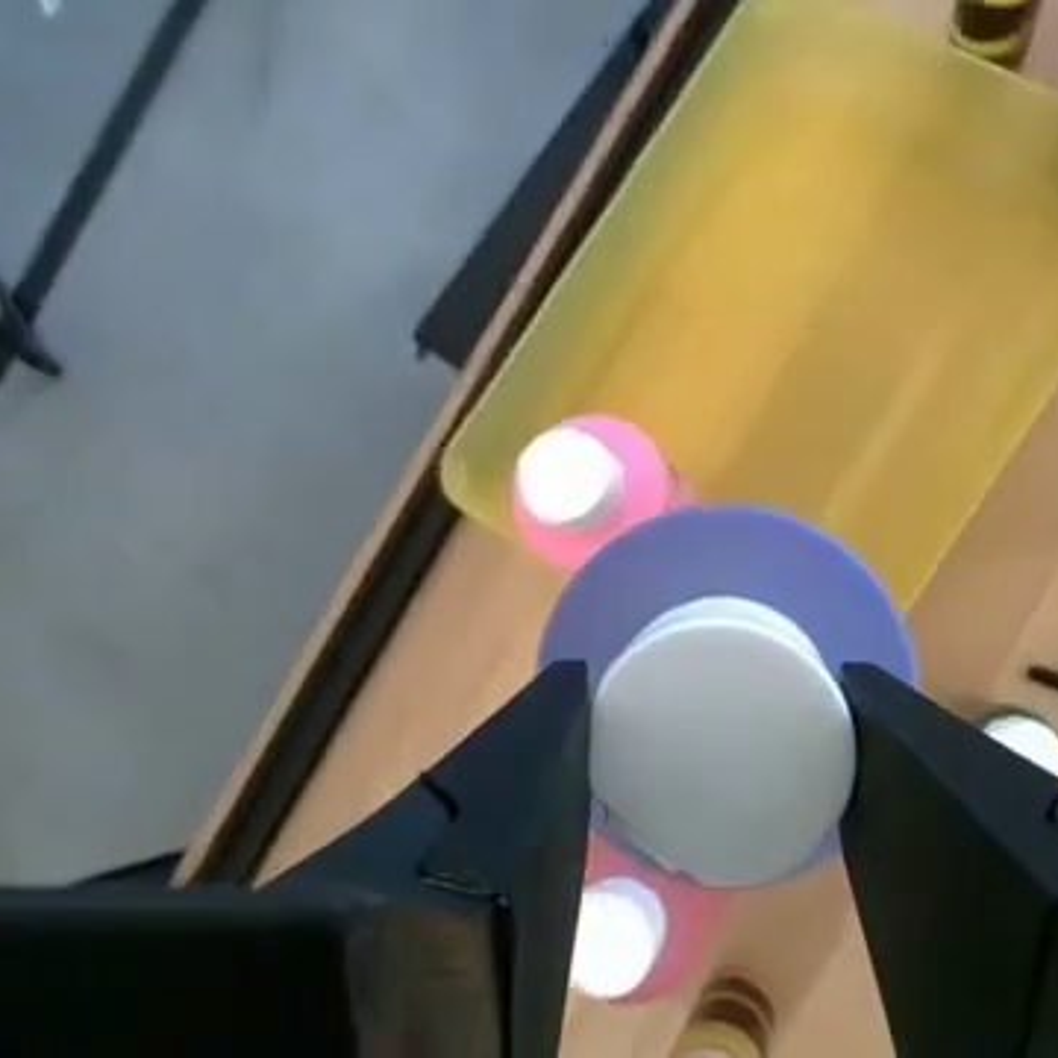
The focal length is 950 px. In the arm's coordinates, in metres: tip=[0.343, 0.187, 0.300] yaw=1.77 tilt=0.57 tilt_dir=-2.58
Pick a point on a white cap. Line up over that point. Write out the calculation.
White cap: at (718, 730)
Where the gripper would land: (705, 704)
Offset right in the picture: about 0.004 m
Offset up in the picture: about -0.003 m
Picture right, in the arm's axes = (cos(yaw), sin(yaw)) = (cos(1.77), sin(1.77)) = (-0.198, 0.980)
Picture up, in the arm's axes = (-sin(yaw), cos(yaw)) = (-0.980, -0.198)
Move = offset right * picture right + offset up * picture up = 0.004 * (-0.198, 0.980) + (-0.003) * (-0.980, -0.198) = (0.002, 0.005) m
Goal = tip + move = (0.343, 0.187) + (0.002, 0.005) = (0.345, 0.192) m
Distance to move = sqrt(0.002^2 + 0.005^2) = 0.005 m
Already lined up (within 0.02 m)? 0.005 < 0.02, so yes
